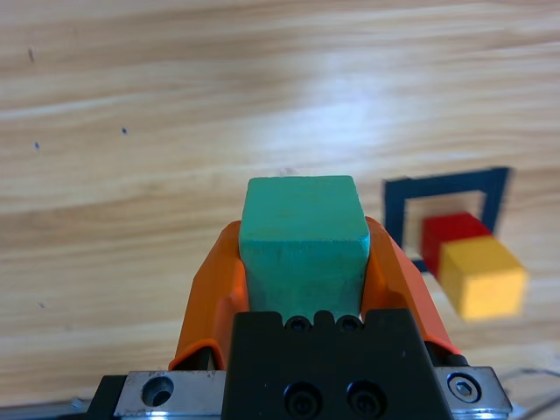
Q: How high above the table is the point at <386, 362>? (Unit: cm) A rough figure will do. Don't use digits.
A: twenty centimetres
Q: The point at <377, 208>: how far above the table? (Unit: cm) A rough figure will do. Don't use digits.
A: zero centimetres
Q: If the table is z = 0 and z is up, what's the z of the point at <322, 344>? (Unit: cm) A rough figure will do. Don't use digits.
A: twenty centimetres
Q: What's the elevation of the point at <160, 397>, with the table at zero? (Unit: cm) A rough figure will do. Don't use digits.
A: twenty centimetres
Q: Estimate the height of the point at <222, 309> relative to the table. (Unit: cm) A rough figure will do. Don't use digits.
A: eighteen centimetres
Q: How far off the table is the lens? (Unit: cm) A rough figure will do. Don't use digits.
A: twenty-five centimetres
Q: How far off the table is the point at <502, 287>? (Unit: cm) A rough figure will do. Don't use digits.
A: eight centimetres
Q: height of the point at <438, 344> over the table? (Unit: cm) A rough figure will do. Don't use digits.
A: nineteen centimetres
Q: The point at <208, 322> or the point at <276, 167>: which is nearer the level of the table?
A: the point at <276, 167>
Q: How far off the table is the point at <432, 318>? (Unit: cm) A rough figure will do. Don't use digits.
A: eighteen centimetres
